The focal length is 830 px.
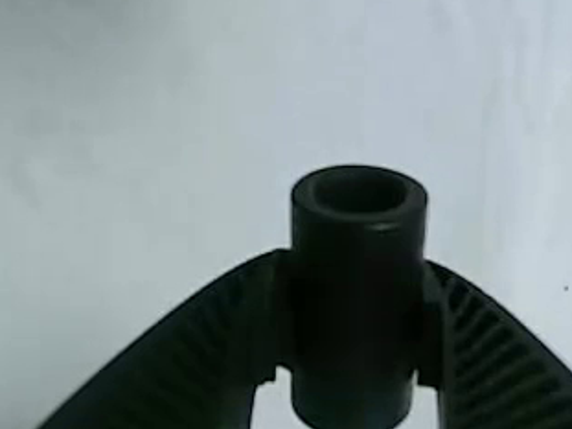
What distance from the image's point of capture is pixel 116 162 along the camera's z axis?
9.12 inches

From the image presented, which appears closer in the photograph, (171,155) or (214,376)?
(214,376)

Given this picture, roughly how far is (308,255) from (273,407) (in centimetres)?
12.8

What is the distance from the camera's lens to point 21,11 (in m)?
0.23

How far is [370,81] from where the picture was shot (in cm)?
22.5

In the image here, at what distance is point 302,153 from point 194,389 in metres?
0.13

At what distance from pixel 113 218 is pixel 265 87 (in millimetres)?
55

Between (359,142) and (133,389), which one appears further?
(359,142)

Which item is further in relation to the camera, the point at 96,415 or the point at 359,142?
the point at 359,142

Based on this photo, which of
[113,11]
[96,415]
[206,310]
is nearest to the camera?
[96,415]

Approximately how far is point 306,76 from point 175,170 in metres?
0.04

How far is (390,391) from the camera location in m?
0.13

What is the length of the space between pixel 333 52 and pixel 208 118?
0.04 metres

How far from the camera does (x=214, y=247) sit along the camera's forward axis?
23.5 centimetres

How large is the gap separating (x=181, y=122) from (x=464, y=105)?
3.07 inches

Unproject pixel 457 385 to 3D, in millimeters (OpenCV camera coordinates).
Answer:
(22, 22, 104)

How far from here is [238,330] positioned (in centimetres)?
11.7

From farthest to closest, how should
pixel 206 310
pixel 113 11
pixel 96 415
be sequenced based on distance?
pixel 113 11
pixel 206 310
pixel 96 415

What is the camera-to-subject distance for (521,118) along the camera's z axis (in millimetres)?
225

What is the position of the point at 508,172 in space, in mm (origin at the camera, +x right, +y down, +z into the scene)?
(62, -12, 228)

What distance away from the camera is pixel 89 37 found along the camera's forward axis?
226 millimetres

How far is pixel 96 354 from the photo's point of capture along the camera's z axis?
24.1cm

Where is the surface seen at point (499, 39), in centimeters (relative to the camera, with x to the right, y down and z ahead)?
(5.9, -4.8, 22.2)
